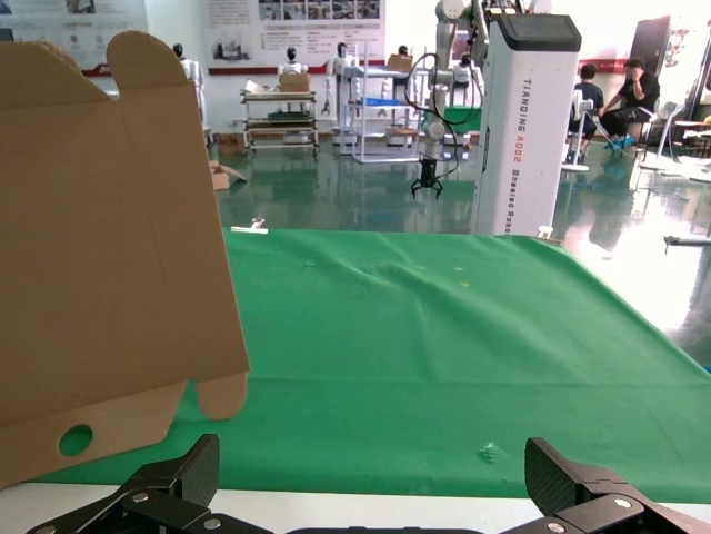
1. More than 67 cm between the camera and the surface at (104, 354)? (yes/no)
no
2. Please verify whether the lens is less than 20 cm from the surface at (432, 417). (yes/no)
no
3. Would you say the surface at (482, 416) or the surface at (428, 304) is farther from the camera?
surface at (428, 304)
4. Camera distance of the surface at (292, 463), in centimeters? Just the number.
32.1
